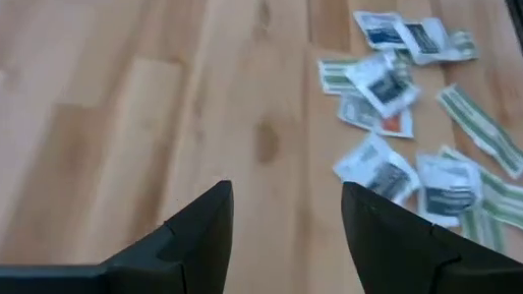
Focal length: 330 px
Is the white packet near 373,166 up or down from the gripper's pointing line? down
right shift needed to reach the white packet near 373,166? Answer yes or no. Yes.
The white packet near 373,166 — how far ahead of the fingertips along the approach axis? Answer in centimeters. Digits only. 12.7
